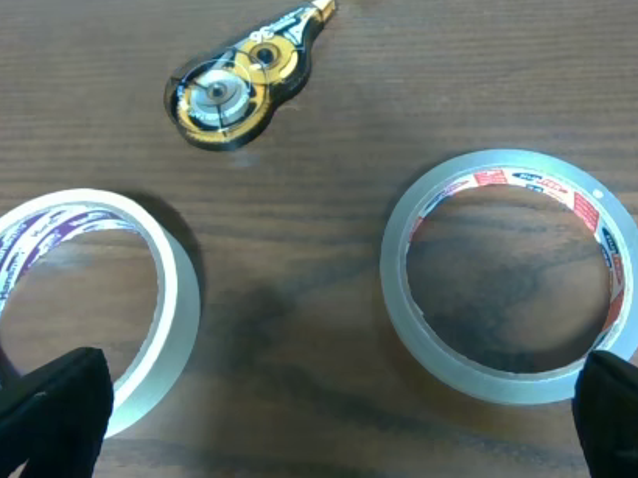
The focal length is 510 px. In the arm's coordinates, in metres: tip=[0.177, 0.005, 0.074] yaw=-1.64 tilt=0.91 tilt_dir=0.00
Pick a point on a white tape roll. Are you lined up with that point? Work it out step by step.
White tape roll: at (55, 305)
Going straight down, the gripper lands at: (357, 406)
Error right in the picture ≈ -0.121 m
Error up in the picture ≈ 0.036 m
Picture right, in the arm's axes = (cos(yaw), sin(yaw)) = (cos(-1.64), sin(-1.64)) = (-0.069, -0.998)
Picture up, in the arm's axes = (-sin(yaw), cos(yaw)) = (0.998, -0.069)
Move = error right · picture right + error up · picture up = -0.121 · (-0.069, -0.998) + 0.036 · (0.998, -0.069) = (0.044, 0.118) m
Target = tip + move = (0.177, 0.005) + (0.044, 0.118) = (0.221, 0.123) m
Length of the move = √(0.044² + 0.118²) = 0.126 m
Lined up (within 0.02 m)? 0.126 ≥ 0.02, so no
